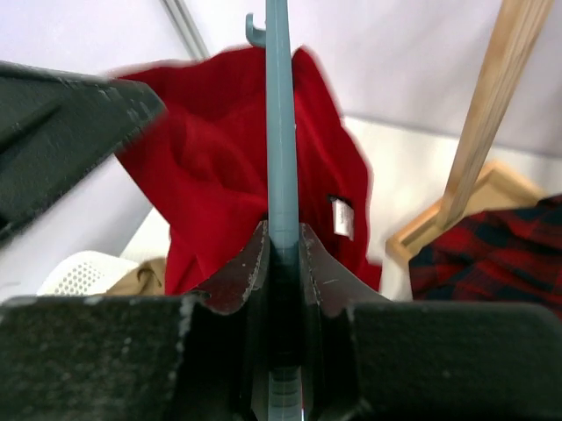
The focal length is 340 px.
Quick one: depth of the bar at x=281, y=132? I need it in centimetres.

12.9 cm.

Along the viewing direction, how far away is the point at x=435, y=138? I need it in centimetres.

66.2 cm.

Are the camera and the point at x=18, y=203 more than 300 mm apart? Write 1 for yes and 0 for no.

0

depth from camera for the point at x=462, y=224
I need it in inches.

19.9 in.

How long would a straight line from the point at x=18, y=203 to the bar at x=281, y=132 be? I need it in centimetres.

9.4 cm.

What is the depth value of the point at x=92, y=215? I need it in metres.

0.671 m.

